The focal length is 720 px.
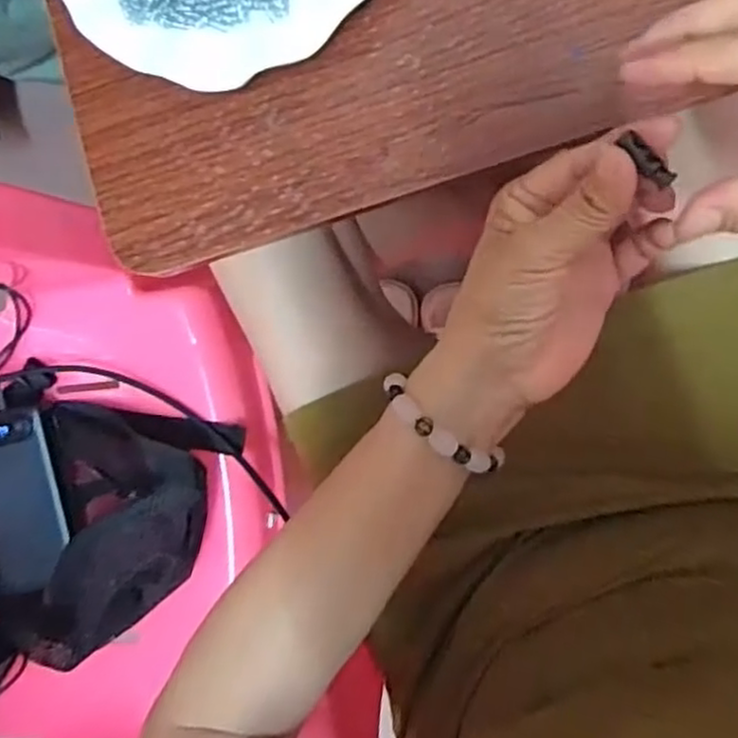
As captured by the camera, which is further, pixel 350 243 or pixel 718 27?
pixel 350 243

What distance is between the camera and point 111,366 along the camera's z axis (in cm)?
61.3

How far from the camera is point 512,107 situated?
338 millimetres

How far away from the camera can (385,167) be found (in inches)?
13.95

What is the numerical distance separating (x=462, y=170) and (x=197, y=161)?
0.139 m

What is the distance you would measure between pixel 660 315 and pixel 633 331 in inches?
0.72

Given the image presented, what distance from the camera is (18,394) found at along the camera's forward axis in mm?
632

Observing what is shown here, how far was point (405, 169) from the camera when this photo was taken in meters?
0.353

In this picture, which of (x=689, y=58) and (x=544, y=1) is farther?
(x=544, y=1)

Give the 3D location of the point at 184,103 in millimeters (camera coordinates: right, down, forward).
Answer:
(-97, -140, 369)

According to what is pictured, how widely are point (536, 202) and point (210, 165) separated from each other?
175mm

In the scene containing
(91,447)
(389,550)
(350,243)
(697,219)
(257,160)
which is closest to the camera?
(697,219)

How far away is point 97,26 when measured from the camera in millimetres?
352

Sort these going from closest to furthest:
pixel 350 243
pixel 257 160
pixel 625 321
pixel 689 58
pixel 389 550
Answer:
pixel 689 58
pixel 389 550
pixel 257 160
pixel 625 321
pixel 350 243

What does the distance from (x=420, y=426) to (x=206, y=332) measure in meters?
0.344

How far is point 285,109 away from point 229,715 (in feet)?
0.938

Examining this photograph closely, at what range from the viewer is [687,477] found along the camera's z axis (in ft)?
1.430

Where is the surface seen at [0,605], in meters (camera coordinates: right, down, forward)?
(-0.303, 0.190, 0.650)

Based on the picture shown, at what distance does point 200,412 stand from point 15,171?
0.552 meters

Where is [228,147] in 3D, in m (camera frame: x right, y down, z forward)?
(-0.073, -0.117, 0.369)

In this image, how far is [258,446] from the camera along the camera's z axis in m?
0.623

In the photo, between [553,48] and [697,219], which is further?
[553,48]

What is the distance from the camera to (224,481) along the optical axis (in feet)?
2.011
